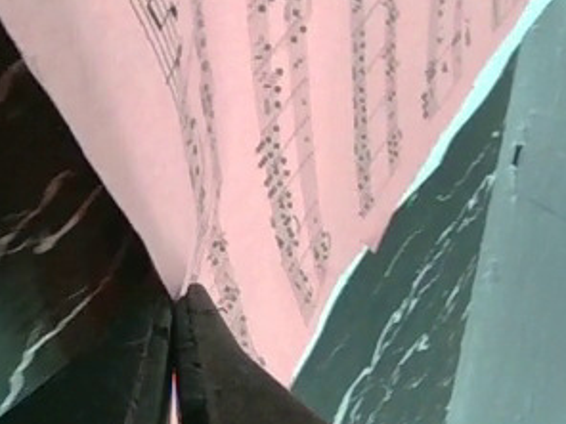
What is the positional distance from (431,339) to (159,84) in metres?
0.341

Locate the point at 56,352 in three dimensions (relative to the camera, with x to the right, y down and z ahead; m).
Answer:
(-0.046, 0.029, 0.165)

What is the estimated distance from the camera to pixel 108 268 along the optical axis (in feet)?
0.561

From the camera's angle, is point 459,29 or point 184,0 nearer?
point 184,0

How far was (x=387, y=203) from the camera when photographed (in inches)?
12.13

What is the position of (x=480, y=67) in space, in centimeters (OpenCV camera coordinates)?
(8.1, -6.0, 35.6)

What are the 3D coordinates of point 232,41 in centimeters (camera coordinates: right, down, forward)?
(-1.1, -3.7, 17.9)

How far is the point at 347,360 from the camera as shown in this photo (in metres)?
0.345

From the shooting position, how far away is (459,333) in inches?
21.16

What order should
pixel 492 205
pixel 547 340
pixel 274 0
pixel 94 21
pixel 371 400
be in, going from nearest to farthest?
pixel 94 21 → pixel 274 0 → pixel 371 400 → pixel 492 205 → pixel 547 340

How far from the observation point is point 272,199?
221 millimetres

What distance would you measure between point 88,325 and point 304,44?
0.089 m

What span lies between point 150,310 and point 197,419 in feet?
0.135

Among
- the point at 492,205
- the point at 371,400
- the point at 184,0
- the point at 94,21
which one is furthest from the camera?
the point at 492,205

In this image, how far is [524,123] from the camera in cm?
47.0

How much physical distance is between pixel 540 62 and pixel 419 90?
169 millimetres

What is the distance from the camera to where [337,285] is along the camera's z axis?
0.296 metres

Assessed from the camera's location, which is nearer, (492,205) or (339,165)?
(339,165)

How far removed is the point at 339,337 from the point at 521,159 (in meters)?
0.212

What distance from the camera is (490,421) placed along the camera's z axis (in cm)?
62.5

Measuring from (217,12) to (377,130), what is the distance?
0.114m

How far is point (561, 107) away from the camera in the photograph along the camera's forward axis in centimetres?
45.6
